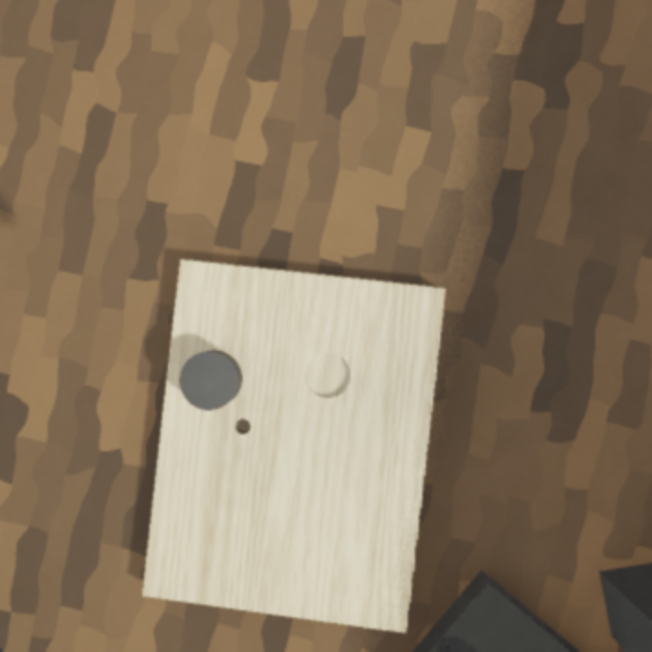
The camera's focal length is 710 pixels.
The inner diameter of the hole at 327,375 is 2.0 centimeters.
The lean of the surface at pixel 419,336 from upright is 90 deg.
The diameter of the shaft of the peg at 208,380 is 2.5 centimeters.
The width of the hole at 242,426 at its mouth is 0.7 centimeters.
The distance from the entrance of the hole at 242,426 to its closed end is 1.0 centimeters.
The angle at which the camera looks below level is 89 deg.
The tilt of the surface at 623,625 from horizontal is 90 deg.
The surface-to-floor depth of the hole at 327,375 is 0.3 centimeters.
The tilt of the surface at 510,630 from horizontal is 0 deg.
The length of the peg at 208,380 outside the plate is 1.4 centimeters.
